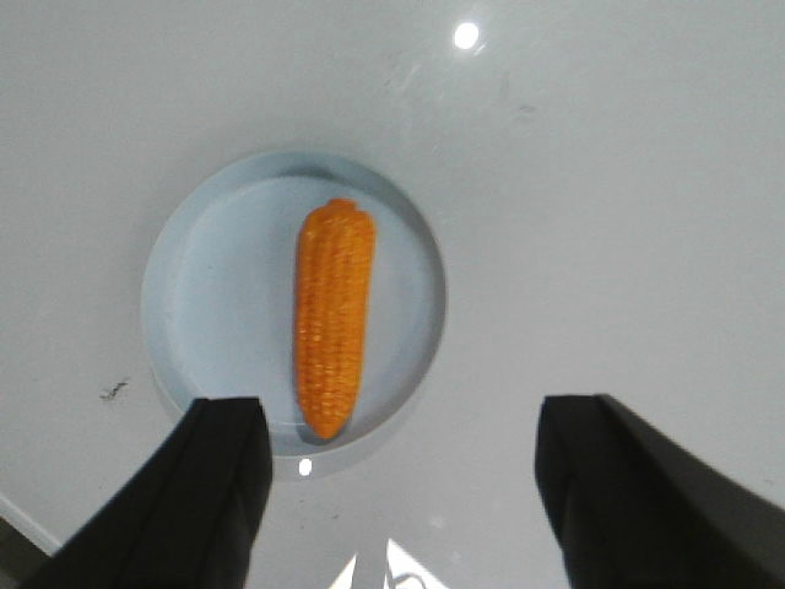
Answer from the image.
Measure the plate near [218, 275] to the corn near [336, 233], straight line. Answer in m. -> 0.097
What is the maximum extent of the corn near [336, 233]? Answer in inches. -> 5.4
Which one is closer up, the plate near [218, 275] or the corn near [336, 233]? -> corn
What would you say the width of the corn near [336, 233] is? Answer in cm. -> 3.9
